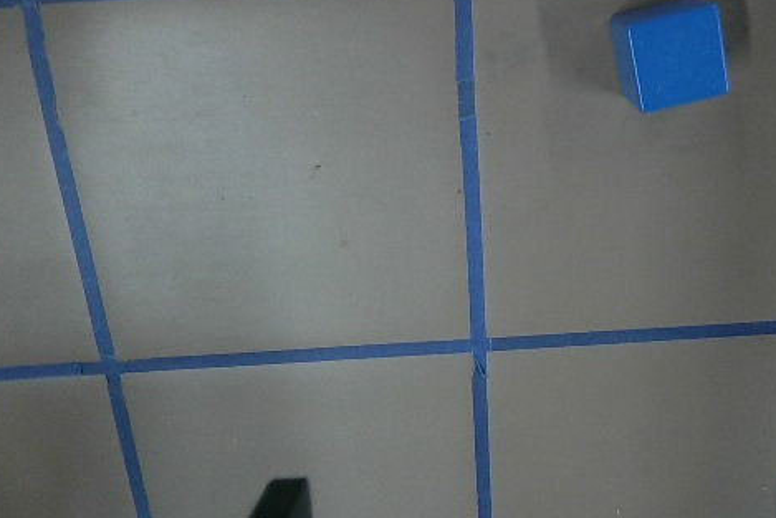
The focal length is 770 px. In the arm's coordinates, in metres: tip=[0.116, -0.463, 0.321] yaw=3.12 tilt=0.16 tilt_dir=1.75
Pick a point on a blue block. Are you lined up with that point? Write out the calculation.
Blue block: pixel (669, 43)
Spot straight below the gripper: (485, 169)
Error right in the picture: about 0.096 m
Error up in the picture: about 0.076 m
Picture right, in the arm's axes = (cos(yaw), sin(yaw)) = (cos(3.12), sin(3.12)) = (-1.000, 0.022)
Picture up, in the arm's axes = (-sin(yaw), cos(yaw)) = (-0.022, -1.000)
Move = error right * picture right + error up * picture up = 0.096 * (-1.000, 0.022) + 0.076 * (-0.022, -1.000) = (-0.098, -0.074) m
Target = tip + move = (0.116, -0.463) + (-0.098, -0.074) = (0.018, -0.537) m
Distance to move = sqrt((-0.098)^2 + (-0.074)^2) = 0.123 m
Lined up (within 0.02 m)? 0.123 >= 0.02, so no
